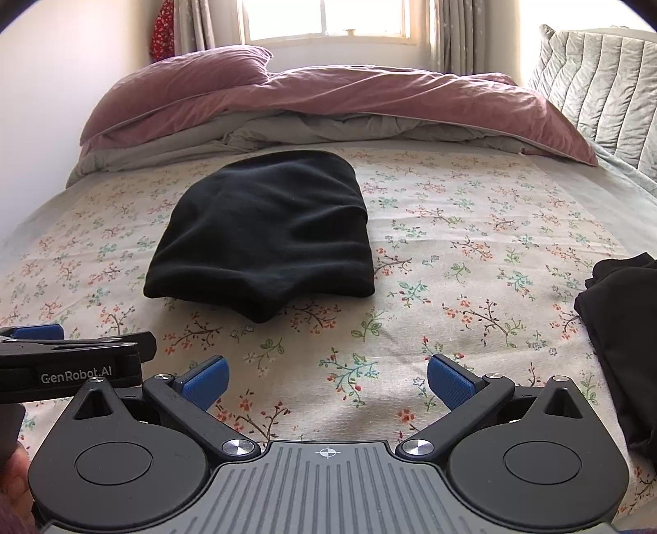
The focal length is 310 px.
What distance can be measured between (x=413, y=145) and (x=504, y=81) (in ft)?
2.499

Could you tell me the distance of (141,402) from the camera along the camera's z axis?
7.3cm

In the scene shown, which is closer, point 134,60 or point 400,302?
point 400,302

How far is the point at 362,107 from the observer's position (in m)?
0.634

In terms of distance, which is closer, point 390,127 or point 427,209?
point 427,209

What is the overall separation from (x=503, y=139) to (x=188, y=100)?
2.765ft

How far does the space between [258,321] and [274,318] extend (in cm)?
1.5

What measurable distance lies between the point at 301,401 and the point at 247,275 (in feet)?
0.382

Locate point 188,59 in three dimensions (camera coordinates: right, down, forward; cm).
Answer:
(-43.4, -68.6, 66.4)

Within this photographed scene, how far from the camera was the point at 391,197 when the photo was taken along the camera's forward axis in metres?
0.427

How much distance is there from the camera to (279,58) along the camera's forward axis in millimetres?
1857

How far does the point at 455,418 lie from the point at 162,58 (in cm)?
261.4

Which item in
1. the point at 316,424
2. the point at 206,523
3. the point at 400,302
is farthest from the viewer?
the point at 400,302

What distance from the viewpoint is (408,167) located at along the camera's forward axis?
53.2cm

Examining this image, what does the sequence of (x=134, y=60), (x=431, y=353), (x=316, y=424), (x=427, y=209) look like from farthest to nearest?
(x=134, y=60) > (x=427, y=209) > (x=431, y=353) > (x=316, y=424)

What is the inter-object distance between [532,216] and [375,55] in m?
2.177

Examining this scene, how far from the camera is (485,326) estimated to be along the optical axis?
23.5cm

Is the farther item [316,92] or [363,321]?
[316,92]

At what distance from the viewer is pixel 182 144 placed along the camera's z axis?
0.685m

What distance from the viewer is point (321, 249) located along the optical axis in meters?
0.290

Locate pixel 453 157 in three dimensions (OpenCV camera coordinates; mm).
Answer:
(267, -280, 590)

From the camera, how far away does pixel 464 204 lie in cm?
40.9

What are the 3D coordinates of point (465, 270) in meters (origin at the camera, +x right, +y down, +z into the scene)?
(0.137, -0.017, 0.293)
